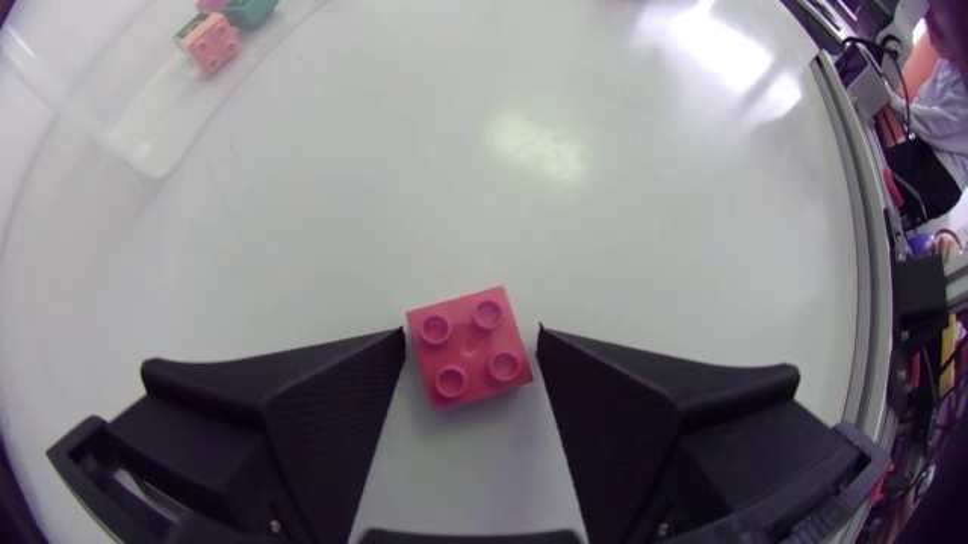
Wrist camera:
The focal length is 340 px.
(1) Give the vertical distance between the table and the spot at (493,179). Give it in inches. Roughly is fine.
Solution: 0 inches
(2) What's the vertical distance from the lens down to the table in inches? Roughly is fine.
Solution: 5 inches
